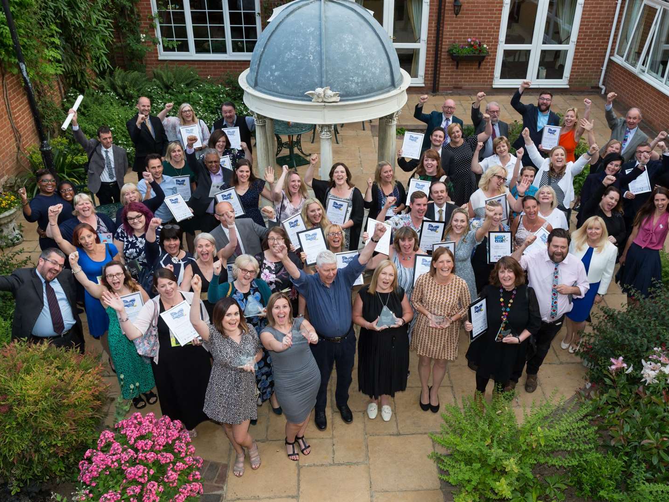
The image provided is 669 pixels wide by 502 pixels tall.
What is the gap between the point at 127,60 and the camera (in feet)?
47.6

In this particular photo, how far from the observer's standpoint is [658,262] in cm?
690

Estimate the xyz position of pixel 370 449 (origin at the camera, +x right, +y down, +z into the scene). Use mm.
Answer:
(366, 1986, 5823)

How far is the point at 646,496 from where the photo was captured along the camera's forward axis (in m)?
4.59

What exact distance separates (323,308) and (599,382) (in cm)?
315

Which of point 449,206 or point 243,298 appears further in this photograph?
point 449,206

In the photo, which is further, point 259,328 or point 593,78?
point 593,78

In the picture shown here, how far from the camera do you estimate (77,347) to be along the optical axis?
5.74 meters

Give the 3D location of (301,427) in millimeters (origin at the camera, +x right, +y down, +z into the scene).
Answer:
(-317, 1686, 5564)

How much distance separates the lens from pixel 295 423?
5.42 meters

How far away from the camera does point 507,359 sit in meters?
5.68

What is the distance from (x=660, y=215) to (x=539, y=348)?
87.4 inches

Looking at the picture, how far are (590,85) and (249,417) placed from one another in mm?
13628

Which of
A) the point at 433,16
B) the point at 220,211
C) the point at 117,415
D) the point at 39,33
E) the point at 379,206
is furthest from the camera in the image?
the point at 433,16

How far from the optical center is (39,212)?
22.3 ft

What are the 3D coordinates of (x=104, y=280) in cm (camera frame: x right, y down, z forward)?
(-211, 28, 537)

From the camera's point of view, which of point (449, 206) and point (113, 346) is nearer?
point (113, 346)

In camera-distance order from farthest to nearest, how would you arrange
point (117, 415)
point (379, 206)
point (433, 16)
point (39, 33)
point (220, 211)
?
point (433, 16), point (39, 33), point (379, 206), point (220, 211), point (117, 415)

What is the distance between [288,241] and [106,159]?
145 inches

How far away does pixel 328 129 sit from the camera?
7.66 metres

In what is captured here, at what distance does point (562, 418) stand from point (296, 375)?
234 centimetres

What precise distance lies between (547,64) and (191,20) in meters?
9.14

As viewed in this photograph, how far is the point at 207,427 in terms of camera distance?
6104mm
